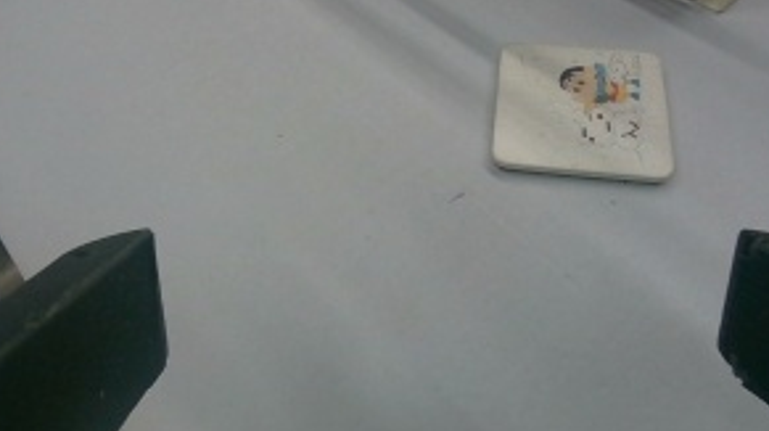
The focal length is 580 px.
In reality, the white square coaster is 6 cm wide.
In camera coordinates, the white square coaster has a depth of 20 cm.
